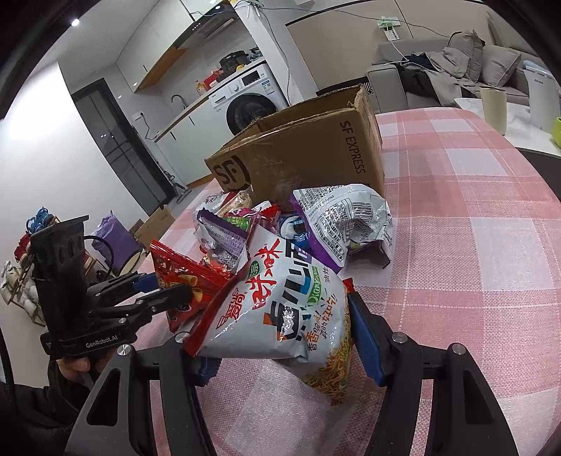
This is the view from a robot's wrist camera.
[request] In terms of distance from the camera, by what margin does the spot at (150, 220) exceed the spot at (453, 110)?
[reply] around 116.7 cm
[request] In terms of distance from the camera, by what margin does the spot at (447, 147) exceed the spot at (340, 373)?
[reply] around 16.4 cm
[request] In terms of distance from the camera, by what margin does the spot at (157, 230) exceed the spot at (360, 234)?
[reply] around 139.2 cm
